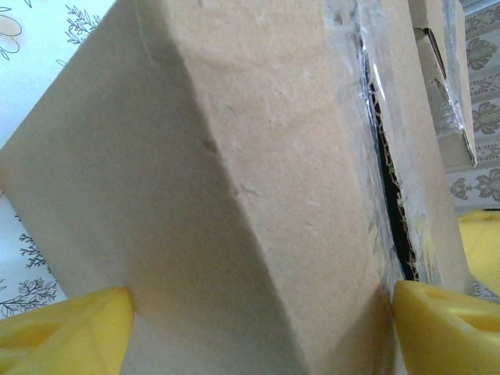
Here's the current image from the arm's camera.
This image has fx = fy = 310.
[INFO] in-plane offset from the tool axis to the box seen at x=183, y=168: Left by 0.01 m and up by 0.05 m
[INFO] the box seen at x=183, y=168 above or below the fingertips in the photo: Above
